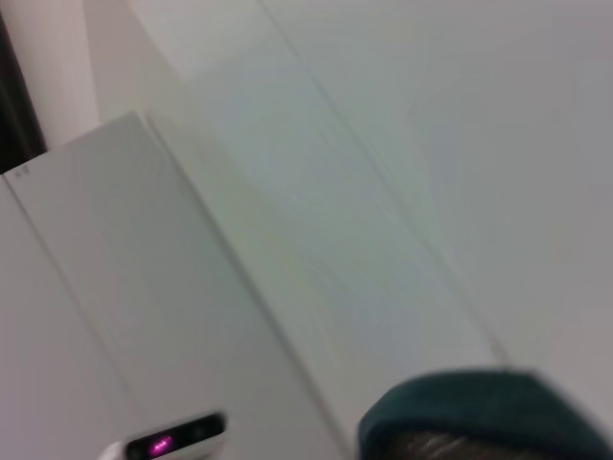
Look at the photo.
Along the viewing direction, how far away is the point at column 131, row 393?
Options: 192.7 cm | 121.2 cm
121.2 cm
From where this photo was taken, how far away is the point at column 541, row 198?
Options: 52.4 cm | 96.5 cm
52.4 cm
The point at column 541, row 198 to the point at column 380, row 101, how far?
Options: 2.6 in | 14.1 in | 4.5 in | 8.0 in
8.0 in
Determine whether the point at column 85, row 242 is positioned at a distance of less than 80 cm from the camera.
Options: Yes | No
No
